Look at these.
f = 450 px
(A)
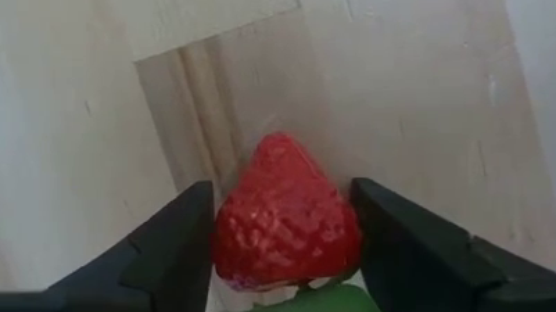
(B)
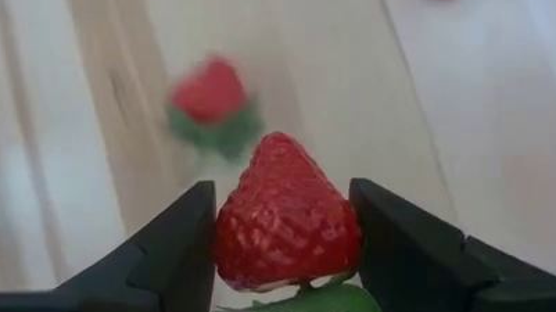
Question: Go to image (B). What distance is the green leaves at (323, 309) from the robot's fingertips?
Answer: Approx. 0.027 m

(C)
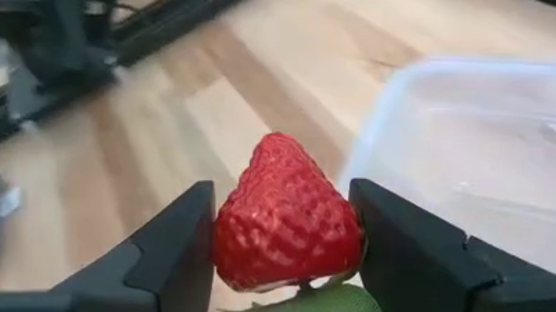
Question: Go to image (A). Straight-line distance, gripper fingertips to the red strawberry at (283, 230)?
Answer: Approx. 0.020 m

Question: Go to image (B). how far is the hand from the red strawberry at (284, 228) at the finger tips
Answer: Approx. 0.019 m

